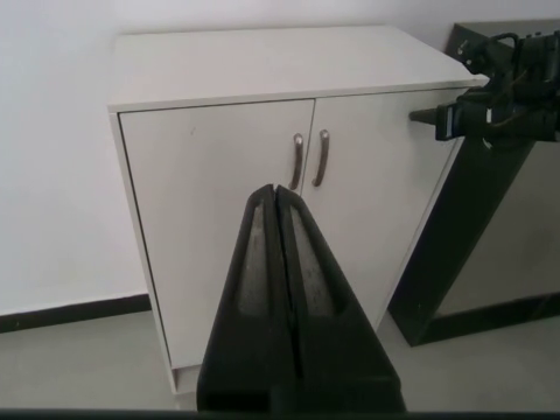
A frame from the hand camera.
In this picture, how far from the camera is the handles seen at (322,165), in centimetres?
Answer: 64.4 centimetres
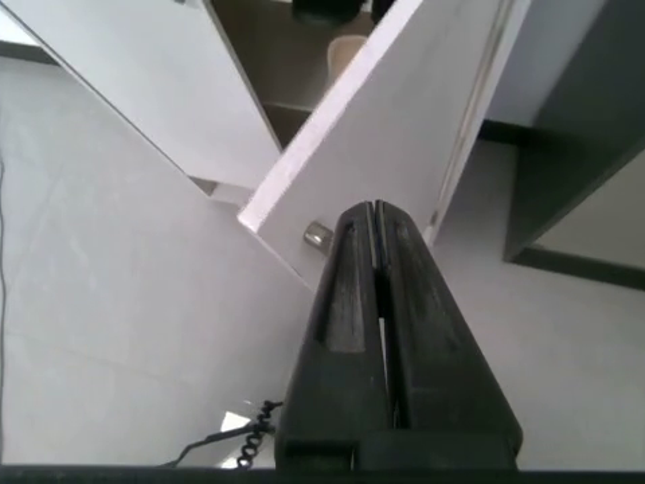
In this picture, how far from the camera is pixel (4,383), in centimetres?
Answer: 120.1 centimetres
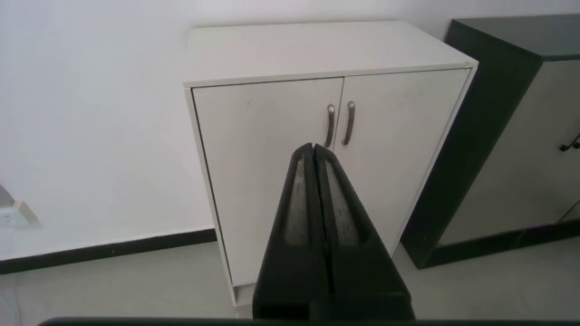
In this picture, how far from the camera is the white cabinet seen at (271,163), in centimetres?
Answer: 64.3 centimetres
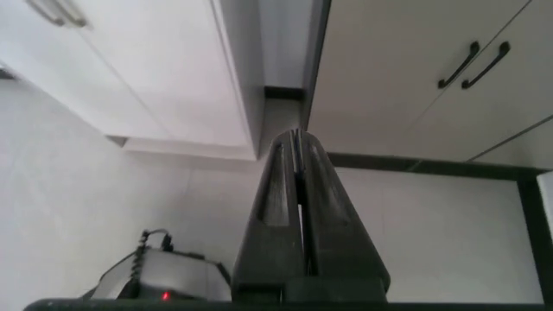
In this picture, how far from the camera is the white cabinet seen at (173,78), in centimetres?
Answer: 68.8 centimetres
